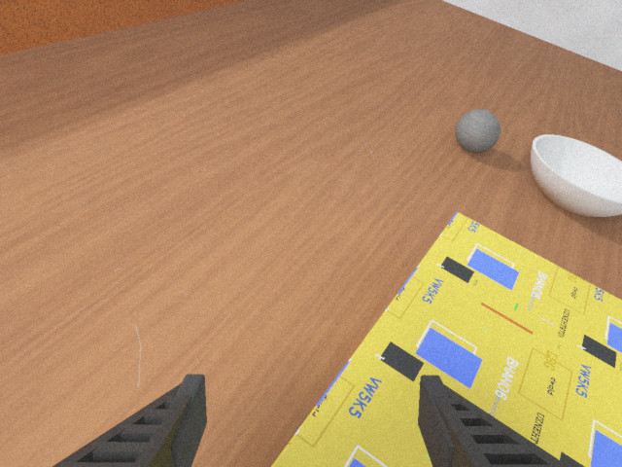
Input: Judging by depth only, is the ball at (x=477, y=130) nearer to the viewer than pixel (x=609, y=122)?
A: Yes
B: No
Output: A: Yes
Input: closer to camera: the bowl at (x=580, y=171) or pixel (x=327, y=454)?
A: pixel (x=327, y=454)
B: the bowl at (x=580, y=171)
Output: A: pixel (x=327, y=454)
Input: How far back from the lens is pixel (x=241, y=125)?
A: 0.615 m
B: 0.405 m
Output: B: 0.405 m
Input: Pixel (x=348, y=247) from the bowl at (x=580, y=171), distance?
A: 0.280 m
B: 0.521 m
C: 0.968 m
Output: A: 0.280 m
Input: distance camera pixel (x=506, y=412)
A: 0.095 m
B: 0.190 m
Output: B: 0.190 m
